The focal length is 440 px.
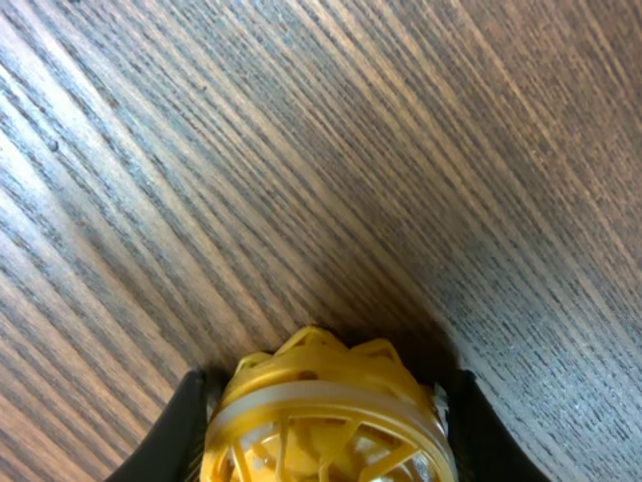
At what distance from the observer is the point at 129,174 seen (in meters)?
0.085

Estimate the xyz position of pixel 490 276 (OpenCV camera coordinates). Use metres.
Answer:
(0.035, 0.007, 0.087)

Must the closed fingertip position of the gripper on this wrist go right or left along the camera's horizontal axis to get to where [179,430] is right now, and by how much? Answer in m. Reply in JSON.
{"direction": "left", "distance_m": 0.025}

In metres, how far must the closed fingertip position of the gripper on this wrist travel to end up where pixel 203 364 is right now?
0.030

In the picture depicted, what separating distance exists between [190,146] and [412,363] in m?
0.065

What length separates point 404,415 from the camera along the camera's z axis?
75 millimetres

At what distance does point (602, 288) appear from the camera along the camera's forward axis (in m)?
0.087

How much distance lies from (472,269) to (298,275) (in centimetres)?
3.5

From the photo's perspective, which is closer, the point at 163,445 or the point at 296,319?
the point at 163,445

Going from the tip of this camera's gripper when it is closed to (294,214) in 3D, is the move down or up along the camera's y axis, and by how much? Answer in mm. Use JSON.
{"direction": "up", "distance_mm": 39}

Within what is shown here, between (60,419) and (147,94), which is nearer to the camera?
(147,94)

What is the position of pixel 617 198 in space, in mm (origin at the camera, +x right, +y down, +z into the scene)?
(57, -8, 81)

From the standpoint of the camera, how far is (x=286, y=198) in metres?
0.084

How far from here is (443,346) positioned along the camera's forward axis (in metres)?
0.093

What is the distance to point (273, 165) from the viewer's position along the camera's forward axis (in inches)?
3.25

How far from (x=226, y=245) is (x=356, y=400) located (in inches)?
1.55

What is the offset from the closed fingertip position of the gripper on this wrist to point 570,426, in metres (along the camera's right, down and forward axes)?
(0.056, 0.009, 0.003)

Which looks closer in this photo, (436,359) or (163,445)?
(163,445)

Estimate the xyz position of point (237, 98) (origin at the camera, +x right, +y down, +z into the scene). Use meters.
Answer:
(-0.015, -0.026, 0.079)

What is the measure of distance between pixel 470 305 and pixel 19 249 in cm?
9.5

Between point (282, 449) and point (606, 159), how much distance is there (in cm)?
7.8

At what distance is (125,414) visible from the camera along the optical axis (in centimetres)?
10.6

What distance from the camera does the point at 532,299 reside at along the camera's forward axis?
0.089m

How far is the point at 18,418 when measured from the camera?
108 millimetres

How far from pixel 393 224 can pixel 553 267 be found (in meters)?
0.034
